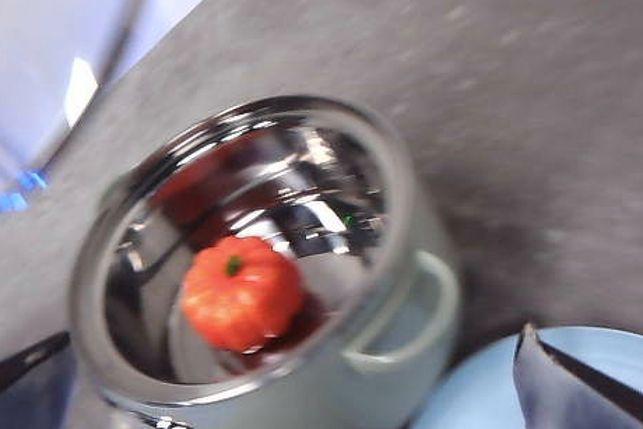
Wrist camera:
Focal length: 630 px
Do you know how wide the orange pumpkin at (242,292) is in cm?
Around 8.0 centimeters.
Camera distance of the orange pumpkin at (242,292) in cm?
Around 39.5 centimeters.
